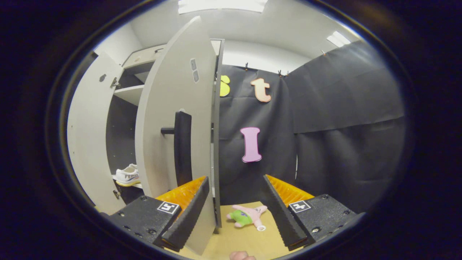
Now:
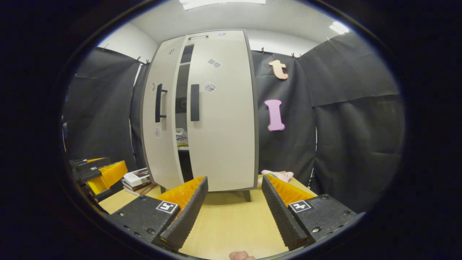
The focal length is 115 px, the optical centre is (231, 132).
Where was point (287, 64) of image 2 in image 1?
[271, 83]
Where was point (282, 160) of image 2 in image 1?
[257, 191]
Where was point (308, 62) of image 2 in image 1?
[295, 81]
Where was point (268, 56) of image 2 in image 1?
[252, 74]
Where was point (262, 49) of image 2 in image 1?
[246, 65]
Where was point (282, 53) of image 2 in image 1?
[268, 70]
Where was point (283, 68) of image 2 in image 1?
[266, 89]
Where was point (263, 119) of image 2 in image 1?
[237, 150]
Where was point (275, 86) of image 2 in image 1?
[254, 111]
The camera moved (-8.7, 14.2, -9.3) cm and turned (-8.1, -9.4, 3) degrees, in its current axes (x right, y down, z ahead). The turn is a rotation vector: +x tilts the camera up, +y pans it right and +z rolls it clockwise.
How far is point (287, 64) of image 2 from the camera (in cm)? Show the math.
In image 1: (271, 83)
Lens distortion: too large to triangulate
Estimated depth ≈ 94.2 cm
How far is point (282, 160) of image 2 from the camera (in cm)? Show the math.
In image 1: (257, 191)
Lens distortion: too large to triangulate
Estimated depth ≈ 98.0 cm
